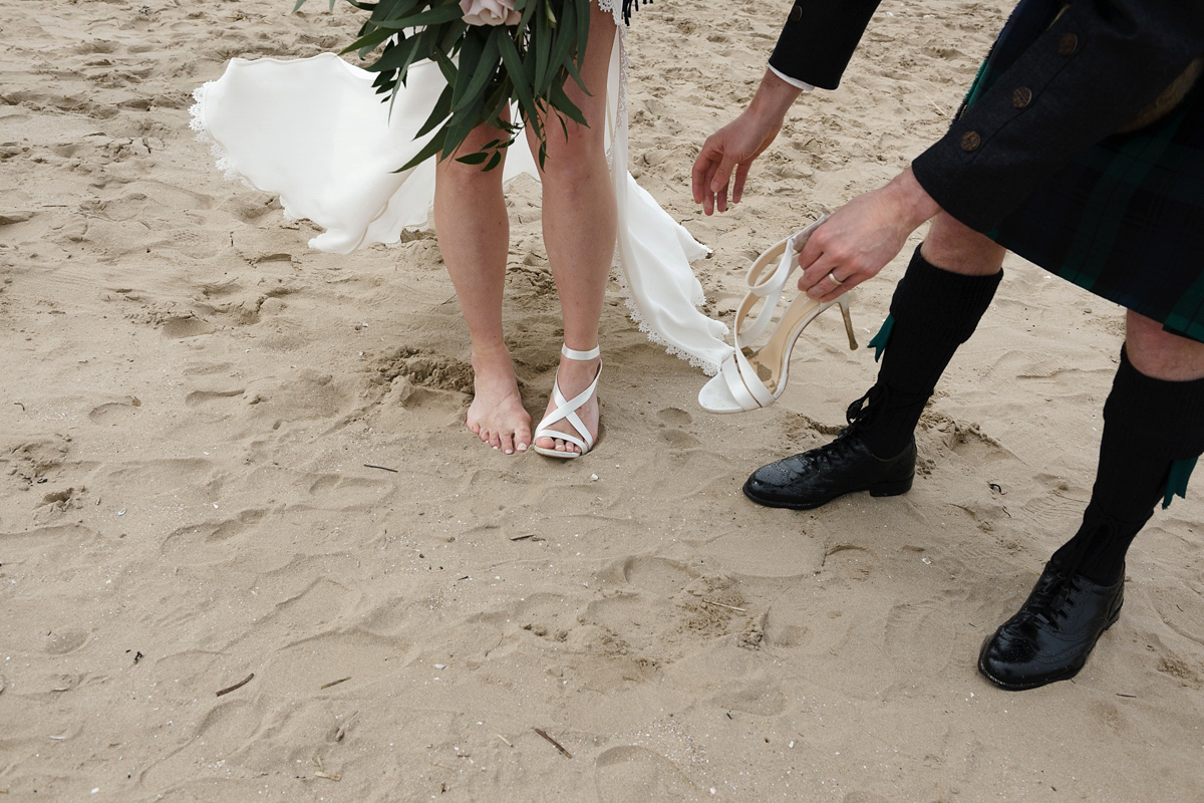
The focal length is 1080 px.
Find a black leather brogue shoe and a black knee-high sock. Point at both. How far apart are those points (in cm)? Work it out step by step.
Black leather brogue shoe: pixel (831, 475), depth ≈ 175.8 cm
Black knee-high sock: pixel (920, 348), depth ≈ 161.1 cm
Offset in the image plane ≈ 22.4 cm
Depth offset = 175.8 − 161.1 = 14.7 cm
Total distance = √(offset in the image plane² + depth offset²) = √(22.4² + 14.7²) = 26.8 cm
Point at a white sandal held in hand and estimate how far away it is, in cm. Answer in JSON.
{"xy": [773, 357], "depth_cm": 170.1}
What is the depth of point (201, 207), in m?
2.43
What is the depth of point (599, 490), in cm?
178.0
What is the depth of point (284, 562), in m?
1.57
